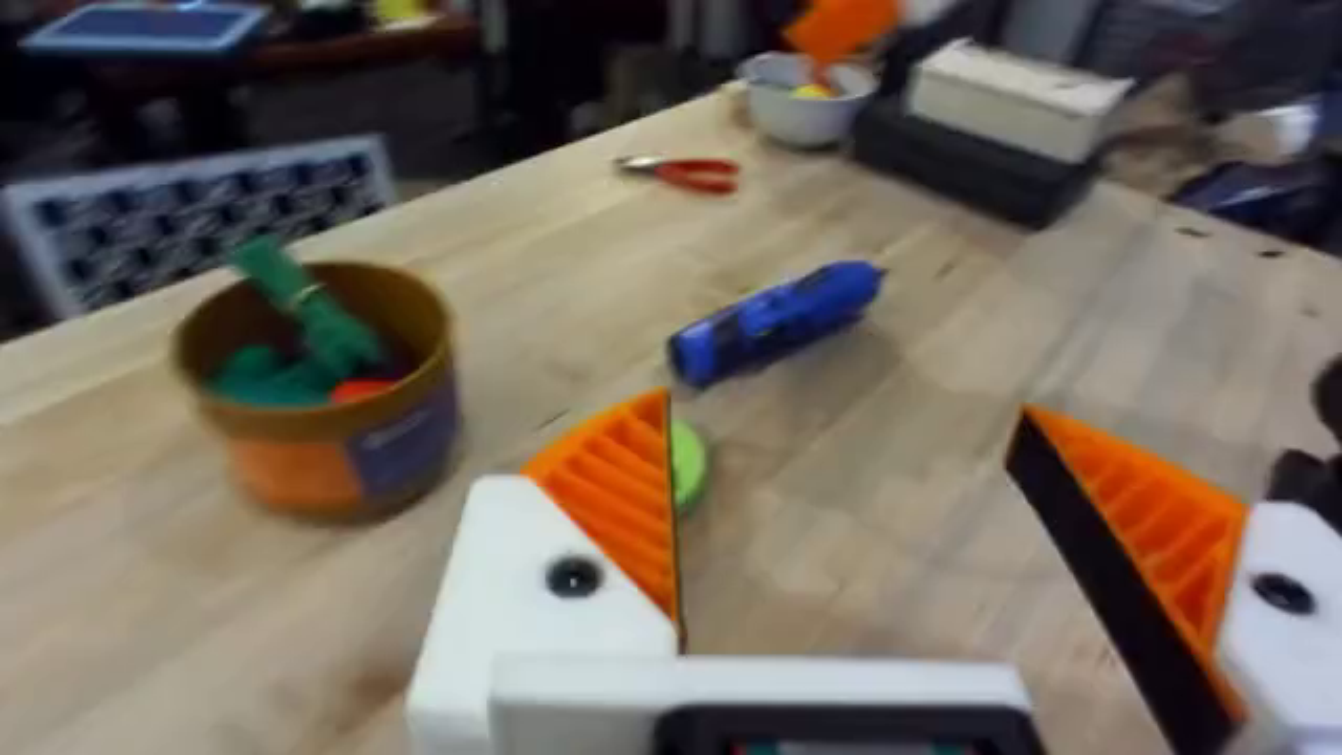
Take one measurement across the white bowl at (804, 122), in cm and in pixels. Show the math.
Real size ~ 12.3 cm
Edge pixels: (747, 90), (856, 112)
Size in the image = sqrt((856 - 747)**2 + (112 - 90)**2) = 111 px
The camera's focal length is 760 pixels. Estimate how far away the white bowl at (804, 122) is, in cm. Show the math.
Distance = focal length * real size / size in the image = 760 * 12.3 / 111 = 84.2 cm
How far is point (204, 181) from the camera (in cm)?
144.1
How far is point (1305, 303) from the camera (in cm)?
70.8
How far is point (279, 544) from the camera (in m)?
0.420
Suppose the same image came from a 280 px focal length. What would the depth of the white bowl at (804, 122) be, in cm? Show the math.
Distance = focal length * real size / size in the image = 280 * 12.3 / 111 = 31.0 cm
